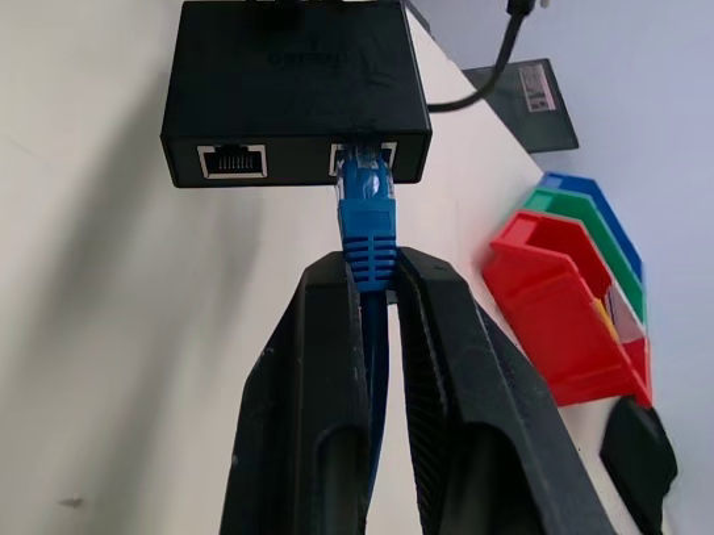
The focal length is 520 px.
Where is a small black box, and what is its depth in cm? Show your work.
Location: (278, 84)
Edge pixels: (168, 94), (422, 94)
Apparent size = 422 - 168 = 254 px
Real size ≈ 6.6 cm
Distance = focal length · real size / apparent size = 520 · 6.6 / 254 = 13.5 cm
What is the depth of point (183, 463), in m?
0.202
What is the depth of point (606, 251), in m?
0.588
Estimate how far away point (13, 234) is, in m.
0.188
